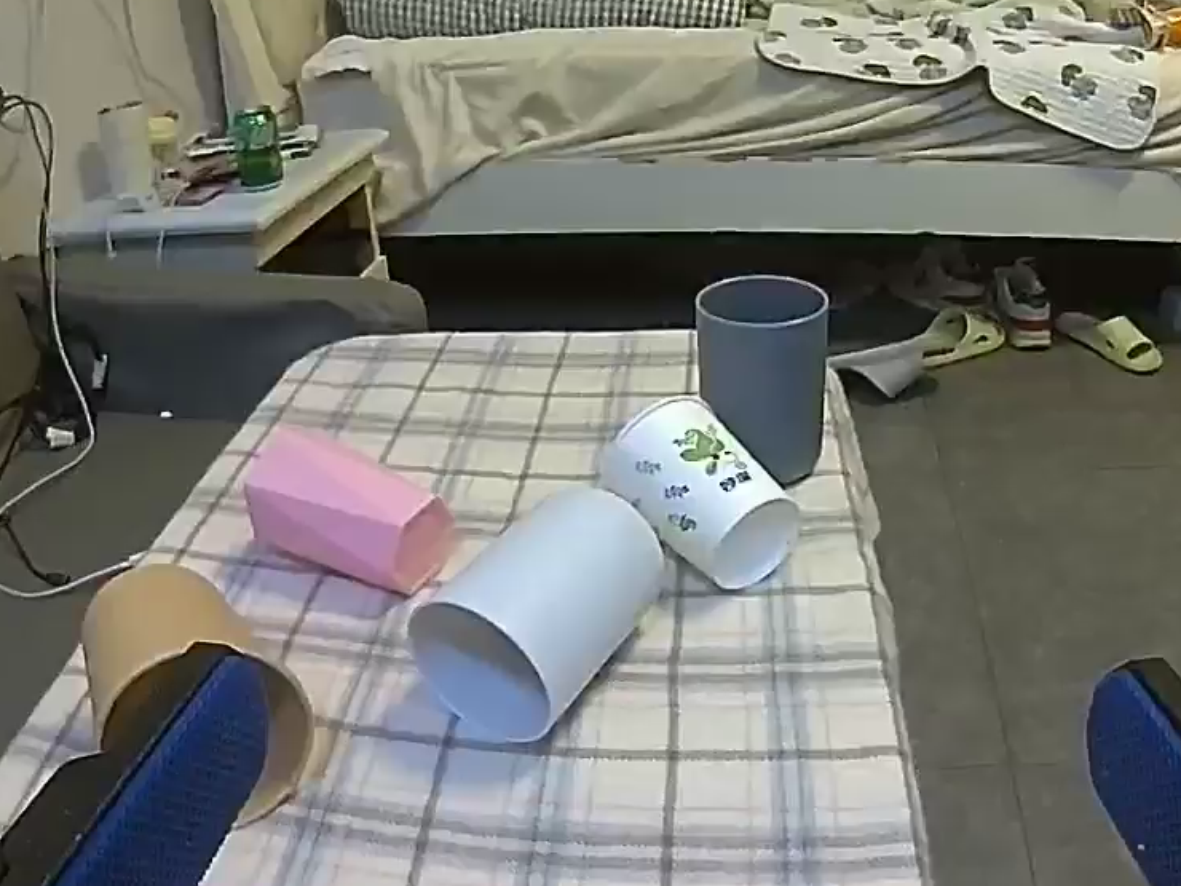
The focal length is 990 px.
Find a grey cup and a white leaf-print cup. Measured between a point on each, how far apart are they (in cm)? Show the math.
Grey cup: pixel (762, 374), depth ≈ 51.1 cm
White leaf-print cup: pixel (703, 490), depth ≈ 45.5 cm
Gap in the image plane ≈ 6.2 cm
Depth gap = 51.1 - 45.5 = 5.6 cm
Distance = √(gap in the image plane² + depth gap²) = √(6.2² + 5.6²) = 8.4 cm
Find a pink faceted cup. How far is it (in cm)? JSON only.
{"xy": [351, 522], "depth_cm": 45.2}
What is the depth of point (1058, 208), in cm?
164.5
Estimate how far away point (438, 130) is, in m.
1.681
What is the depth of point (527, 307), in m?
2.043
